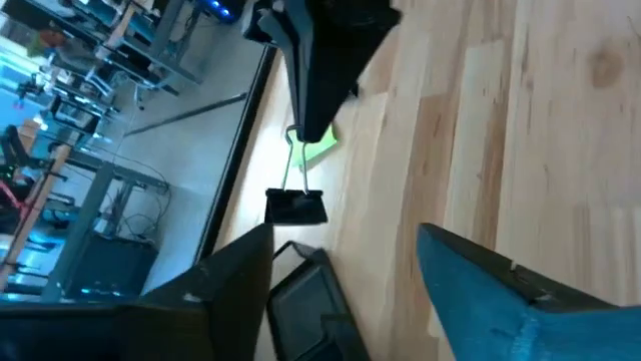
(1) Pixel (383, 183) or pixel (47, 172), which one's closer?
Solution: Pixel (383, 183).
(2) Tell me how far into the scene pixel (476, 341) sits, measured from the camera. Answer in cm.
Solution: 7.5 cm.
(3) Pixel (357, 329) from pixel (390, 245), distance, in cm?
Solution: 8.4 cm.
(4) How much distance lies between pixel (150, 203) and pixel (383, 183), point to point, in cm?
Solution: 321.8 cm.
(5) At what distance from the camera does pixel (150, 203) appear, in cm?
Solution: 307.0 cm.
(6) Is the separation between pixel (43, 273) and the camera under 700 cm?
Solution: Yes.
